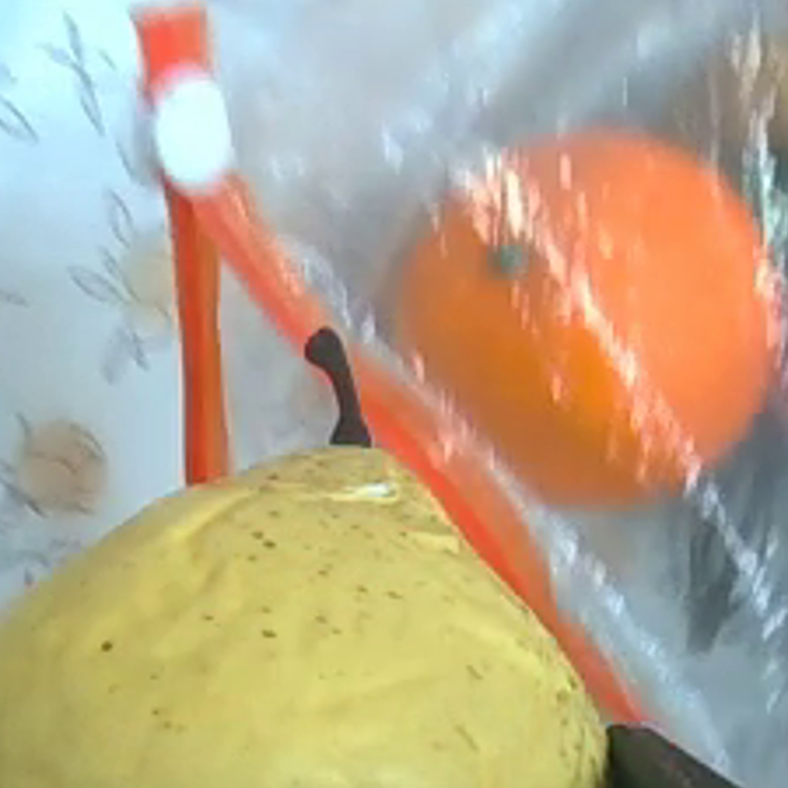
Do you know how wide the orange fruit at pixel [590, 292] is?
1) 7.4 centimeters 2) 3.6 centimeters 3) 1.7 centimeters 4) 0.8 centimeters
1

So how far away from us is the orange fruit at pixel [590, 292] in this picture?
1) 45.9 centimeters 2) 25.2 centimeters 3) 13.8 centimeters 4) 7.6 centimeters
2

